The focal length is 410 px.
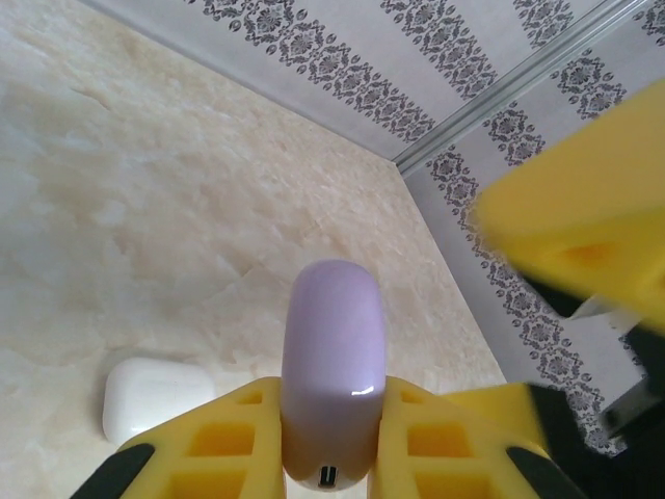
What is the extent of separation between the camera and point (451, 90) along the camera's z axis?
728 mm

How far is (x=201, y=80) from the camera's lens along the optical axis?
43.1 centimetres

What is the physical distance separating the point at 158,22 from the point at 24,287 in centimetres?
34.2

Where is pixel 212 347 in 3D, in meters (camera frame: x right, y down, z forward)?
(-0.076, 0.063, 0.273)

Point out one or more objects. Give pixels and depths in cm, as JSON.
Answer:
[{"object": "closed white case", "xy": [156, 400], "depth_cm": 20.6}, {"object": "lilac charging case", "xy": [333, 343], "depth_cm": 7.3}]

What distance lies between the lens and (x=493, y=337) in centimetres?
74.6

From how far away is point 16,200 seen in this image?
0.225m

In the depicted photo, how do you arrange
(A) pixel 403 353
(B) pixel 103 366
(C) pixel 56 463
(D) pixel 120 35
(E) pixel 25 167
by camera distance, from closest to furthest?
1. (C) pixel 56 463
2. (B) pixel 103 366
3. (E) pixel 25 167
4. (D) pixel 120 35
5. (A) pixel 403 353

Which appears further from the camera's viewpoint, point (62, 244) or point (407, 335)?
point (407, 335)

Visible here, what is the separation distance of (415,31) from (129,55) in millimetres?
393

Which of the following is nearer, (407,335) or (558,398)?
(558,398)

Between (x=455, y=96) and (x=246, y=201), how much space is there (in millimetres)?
533

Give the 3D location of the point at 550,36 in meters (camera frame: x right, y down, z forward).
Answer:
(0.382, -0.367, 0.688)

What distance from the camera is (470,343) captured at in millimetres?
626

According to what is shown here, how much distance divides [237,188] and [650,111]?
1.157ft

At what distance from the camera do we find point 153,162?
319mm

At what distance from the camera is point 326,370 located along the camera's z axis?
70mm

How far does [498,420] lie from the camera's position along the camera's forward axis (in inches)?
4.81
